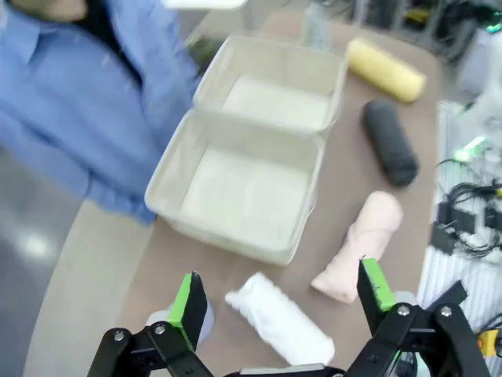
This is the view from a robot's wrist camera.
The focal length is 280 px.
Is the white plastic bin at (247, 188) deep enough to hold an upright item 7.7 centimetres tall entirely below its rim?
Yes
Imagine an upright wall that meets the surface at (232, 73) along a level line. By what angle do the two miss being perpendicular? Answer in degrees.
About 90 deg
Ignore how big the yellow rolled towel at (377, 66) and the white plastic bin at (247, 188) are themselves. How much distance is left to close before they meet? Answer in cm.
About 29.9 centimetres
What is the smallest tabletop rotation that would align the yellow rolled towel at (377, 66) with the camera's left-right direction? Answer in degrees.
About 41 deg
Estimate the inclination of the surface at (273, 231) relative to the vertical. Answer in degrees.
About 89 deg
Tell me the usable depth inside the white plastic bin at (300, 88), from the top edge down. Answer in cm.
About 14.0 centimetres
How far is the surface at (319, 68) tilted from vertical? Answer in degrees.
About 4 deg
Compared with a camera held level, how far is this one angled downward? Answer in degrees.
About 68 deg
